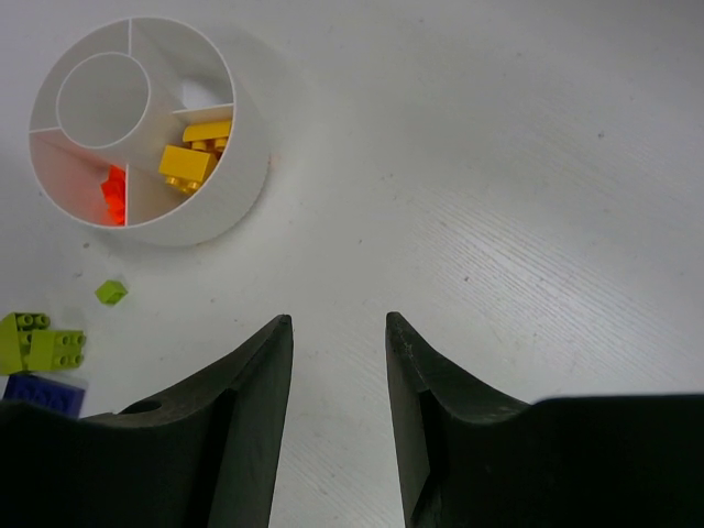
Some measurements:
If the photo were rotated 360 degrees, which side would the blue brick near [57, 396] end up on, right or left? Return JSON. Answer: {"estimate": "left"}
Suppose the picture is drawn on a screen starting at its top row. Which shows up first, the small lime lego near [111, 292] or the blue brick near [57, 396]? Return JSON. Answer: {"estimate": "the small lime lego"}
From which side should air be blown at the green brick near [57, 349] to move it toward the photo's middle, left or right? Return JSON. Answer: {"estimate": "left"}
